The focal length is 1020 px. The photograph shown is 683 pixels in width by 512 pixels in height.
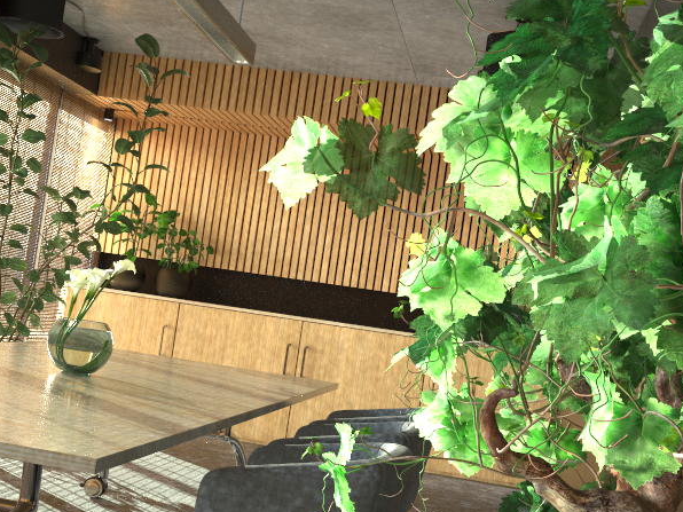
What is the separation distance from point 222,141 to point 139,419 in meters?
7.50

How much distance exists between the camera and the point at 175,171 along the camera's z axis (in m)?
10.7

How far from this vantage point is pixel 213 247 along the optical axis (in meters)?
10.5

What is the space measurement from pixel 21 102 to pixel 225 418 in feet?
15.2

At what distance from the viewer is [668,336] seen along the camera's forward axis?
826 millimetres

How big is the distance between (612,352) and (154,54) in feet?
23.6

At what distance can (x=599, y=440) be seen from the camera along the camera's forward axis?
1.03 meters

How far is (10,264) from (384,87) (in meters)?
3.66

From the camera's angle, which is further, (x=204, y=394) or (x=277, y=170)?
(x=204, y=394)

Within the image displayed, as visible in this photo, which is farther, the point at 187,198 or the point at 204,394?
the point at 187,198

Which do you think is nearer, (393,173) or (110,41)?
(393,173)

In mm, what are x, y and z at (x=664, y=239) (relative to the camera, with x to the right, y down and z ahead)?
(254, -12, 801)

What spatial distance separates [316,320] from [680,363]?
8.90m

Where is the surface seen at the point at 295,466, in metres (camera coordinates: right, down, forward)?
(-0.15, 0.66, 3.18)

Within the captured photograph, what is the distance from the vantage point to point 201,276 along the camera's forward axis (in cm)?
1074

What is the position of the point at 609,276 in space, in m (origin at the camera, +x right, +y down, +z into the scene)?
(0.18, 0.01, 0.68)

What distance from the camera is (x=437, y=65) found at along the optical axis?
8.43 metres

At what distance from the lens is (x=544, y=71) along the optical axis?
2.67ft

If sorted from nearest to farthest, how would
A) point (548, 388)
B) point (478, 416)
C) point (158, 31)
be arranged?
point (478, 416), point (548, 388), point (158, 31)

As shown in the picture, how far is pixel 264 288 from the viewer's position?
34.9 ft

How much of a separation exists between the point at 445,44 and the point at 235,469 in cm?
522

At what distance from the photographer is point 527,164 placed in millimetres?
918

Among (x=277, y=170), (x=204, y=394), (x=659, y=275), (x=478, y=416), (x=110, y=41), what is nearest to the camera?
(x=659, y=275)
